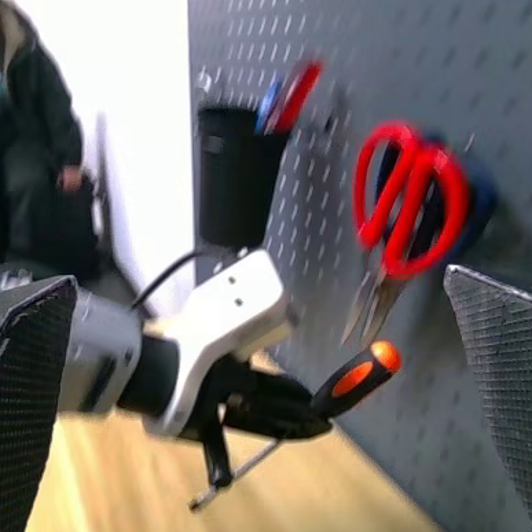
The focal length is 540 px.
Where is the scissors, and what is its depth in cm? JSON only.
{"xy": [422, 175], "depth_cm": 30.9}
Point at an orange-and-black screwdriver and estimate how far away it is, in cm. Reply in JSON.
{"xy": [340, 400], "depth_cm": 34.2}
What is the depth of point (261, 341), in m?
0.302
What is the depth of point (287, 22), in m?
0.488
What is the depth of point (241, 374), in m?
0.314
